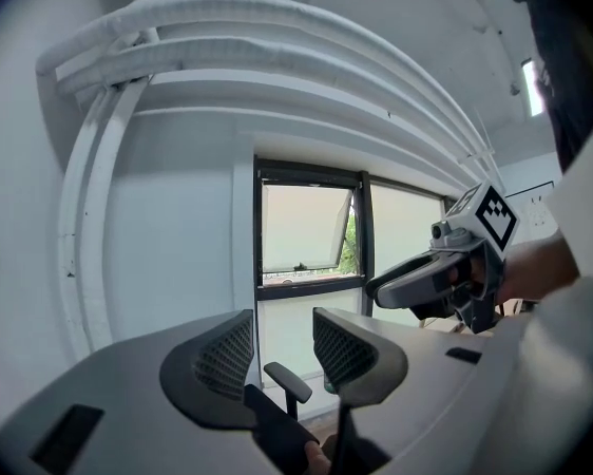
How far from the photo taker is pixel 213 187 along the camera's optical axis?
0.666 m

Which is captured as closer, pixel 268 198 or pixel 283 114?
pixel 283 114

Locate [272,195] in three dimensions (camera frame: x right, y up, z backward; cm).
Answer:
(-17.6, 31.4, -116.0)

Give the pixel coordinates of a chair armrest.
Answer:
(290,378)

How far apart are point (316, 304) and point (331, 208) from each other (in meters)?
0.797

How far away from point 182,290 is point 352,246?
1306mm

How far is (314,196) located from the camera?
1.263 m

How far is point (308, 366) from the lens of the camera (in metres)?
1.141

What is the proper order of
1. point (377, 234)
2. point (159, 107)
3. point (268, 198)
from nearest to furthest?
point (159, 107) < point (268, 198) < point (377, 234)

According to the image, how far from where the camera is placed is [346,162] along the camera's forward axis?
110.9 cm

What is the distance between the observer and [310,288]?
42.85 inches

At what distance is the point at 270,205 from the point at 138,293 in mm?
994

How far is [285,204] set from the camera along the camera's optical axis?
1.215 meters

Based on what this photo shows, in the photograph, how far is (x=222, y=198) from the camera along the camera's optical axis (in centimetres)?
67.7

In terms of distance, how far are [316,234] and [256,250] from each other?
0.599 m

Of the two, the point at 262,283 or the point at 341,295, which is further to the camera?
the point at 341,295

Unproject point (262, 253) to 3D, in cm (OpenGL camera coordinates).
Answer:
(-22.6, -10.9, -103.2)

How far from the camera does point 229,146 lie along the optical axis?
69.3 cm
